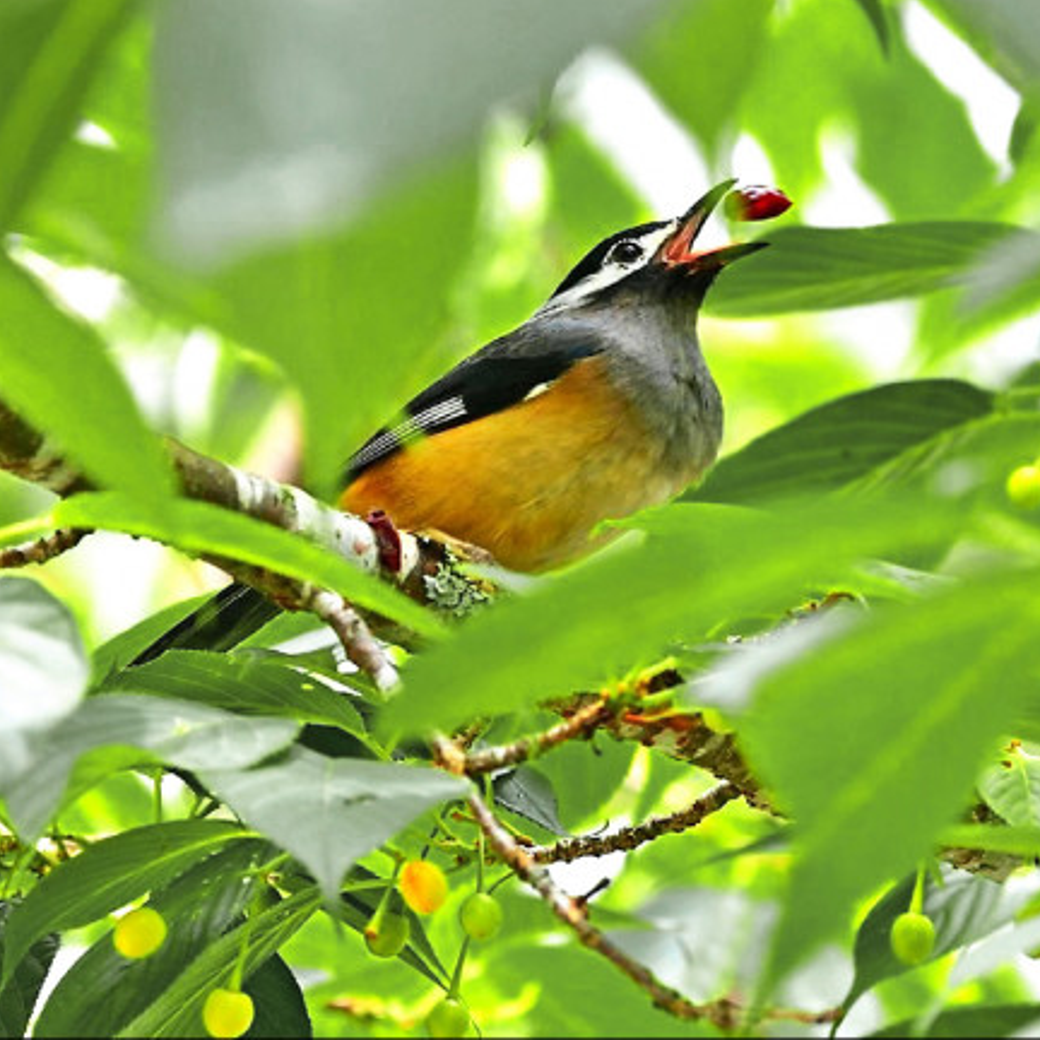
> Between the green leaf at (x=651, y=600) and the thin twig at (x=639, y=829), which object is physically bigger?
The green leaf.
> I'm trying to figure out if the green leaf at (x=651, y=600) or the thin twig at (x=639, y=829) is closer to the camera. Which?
The green leaf.
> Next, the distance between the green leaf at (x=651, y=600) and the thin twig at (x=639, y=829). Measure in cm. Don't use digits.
Twenty-seven centimetres.
